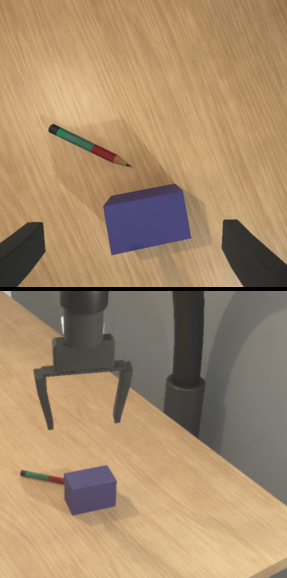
- Let me know the depth of the block at (x=146, y=218). Answer in inches. Use a full sentence.
- The block at (x=146, y=218) lies at roughly 8.8 inches from the camera.
- Which of the two, the spot at pixel (x=154, y=232) or the spot at pixel (x=216, y=108), is further from the camera? Use a full sentence.
- Measured from the camera, the farther of the spot at pixel (x=154, y=232) and the spot at pixel (x=216, y=108) is the spot at pixel (x=216, y=108).
- How far away from the viewer does the pencil at (x=86, y=144) sit? Answer in inches. Use a full sentence.
- Measured from the camera, the pencil at (x=86, y=144) is 10.7 inches away.
- depth from camera for the spot at pixel (x=149, y=129)
Answer in inches. Use a full sentence.
- In this image, the depth of the spot at pixel (x=149, y=129) is roughly 11.1 inches.
- How far does the spot at pixel (x=206, y=127) lie from the point of view of this shot? Answer in inches. Tell me briefly.
- The spot at pixel (x=206, y=127) sits 11.1 inches from the camera.
